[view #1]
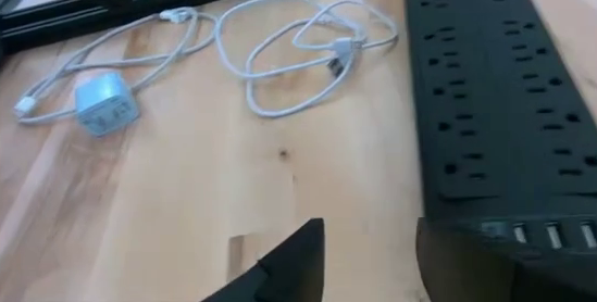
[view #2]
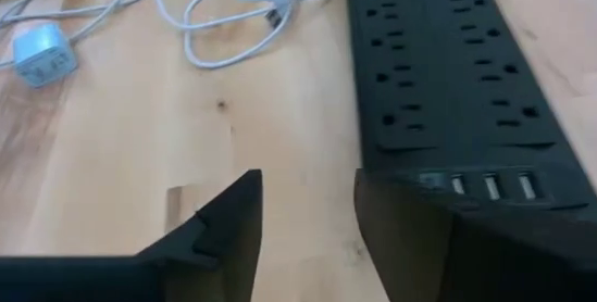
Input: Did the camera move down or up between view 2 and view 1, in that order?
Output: up
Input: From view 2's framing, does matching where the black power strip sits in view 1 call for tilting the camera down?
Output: no
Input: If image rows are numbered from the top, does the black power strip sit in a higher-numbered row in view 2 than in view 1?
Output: no
